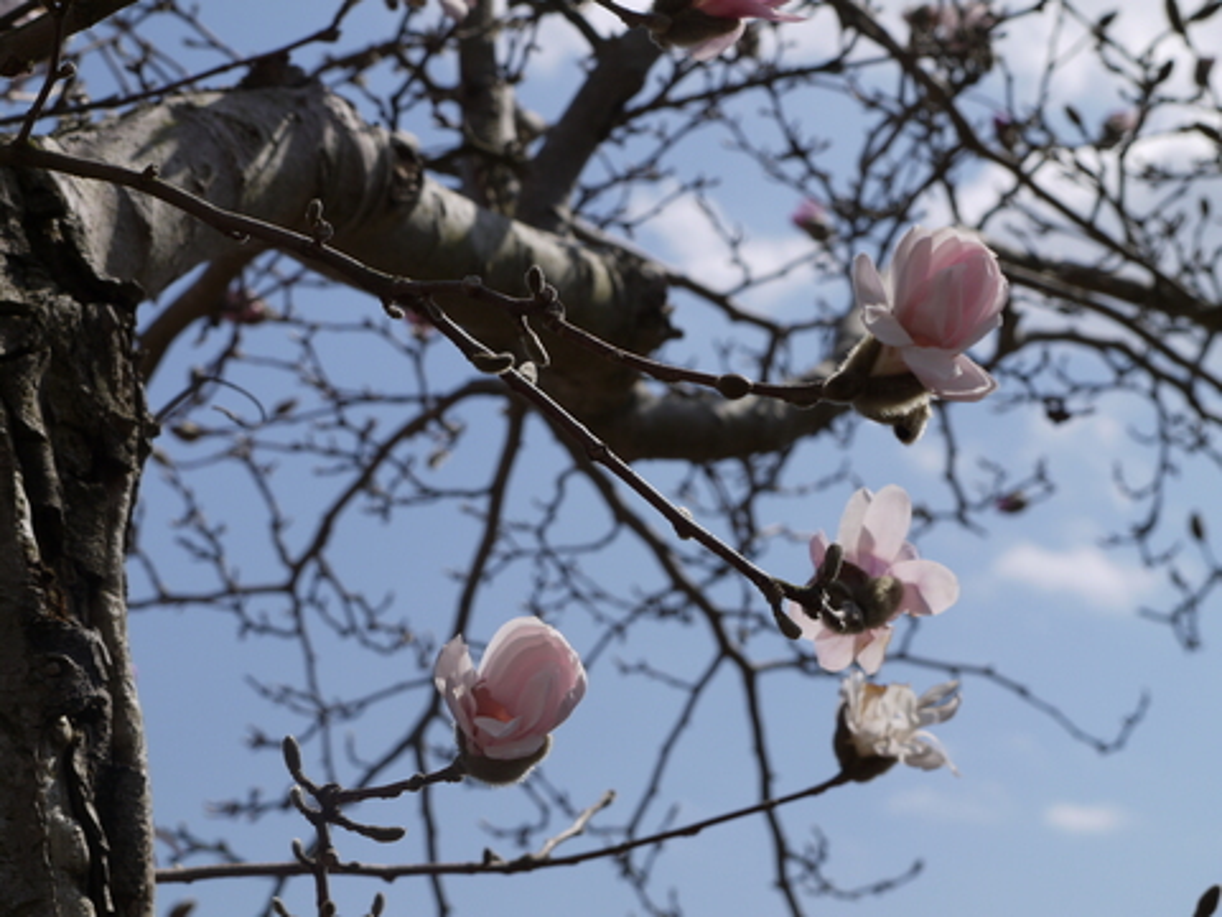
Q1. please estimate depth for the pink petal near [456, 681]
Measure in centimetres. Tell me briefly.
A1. Measured from the camera, the pink petal near [456, 681] is 55.2 centimetres away.

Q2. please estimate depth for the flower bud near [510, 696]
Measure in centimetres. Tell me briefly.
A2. Measured from the camera, the flower bud near [510, 696] is 55.4 centimetres away.

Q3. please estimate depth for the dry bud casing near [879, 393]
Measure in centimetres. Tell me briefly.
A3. Measured from the camera, the dry bud casing near [879, 393] is 51.5 centimetres away.

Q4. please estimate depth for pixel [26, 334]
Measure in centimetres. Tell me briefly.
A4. Measured from the camera, pixel [26, 334] is 56.3 centimetres away.

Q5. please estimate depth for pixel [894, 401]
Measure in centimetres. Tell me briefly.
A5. Measured from the camera, pixel [894, 401] is 51.3 centimetres away.

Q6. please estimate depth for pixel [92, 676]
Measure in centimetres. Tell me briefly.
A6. Measured from the camera, pixel [92, 676] is 52.5 centimetres away.

